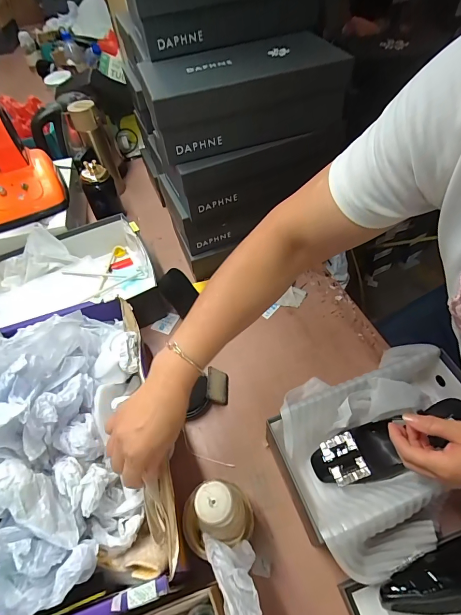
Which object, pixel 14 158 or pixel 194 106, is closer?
pixel 194 106

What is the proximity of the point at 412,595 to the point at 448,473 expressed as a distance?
0.157m

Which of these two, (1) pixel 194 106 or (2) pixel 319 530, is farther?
(1) pixel 194 106

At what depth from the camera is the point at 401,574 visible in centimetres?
40.0

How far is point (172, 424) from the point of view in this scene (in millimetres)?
366

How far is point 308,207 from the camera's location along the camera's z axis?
13.70 inches

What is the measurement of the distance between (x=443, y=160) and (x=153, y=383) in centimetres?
32.6

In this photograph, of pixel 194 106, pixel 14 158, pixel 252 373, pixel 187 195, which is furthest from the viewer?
pixel 14 158

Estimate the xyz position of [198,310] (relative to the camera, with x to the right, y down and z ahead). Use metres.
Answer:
(-0.035, 0.003, 0.377)

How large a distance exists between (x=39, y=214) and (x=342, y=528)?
0.796 meters

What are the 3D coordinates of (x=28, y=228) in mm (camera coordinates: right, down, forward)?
(-438, -171, 740)

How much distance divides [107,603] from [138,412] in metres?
0.176

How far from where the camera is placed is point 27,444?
40.1 cm

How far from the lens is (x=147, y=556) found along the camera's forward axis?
368mm

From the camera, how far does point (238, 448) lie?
1.801 ft

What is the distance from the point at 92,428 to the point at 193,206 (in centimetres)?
36.6

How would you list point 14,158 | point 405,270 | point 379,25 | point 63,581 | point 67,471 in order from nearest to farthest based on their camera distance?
point 63,581
point 67,471
point 14,158
point 379,25
point 405,270

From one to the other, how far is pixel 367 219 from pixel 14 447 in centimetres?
45.6

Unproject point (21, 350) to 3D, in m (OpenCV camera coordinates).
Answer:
(-0.257, 0.053, 0.420)

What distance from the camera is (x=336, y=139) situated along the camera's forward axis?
0.599 meters

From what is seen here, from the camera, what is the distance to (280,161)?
0.575m

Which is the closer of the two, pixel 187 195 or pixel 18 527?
pixel 18 527

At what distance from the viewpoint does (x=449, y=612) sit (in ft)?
1.344
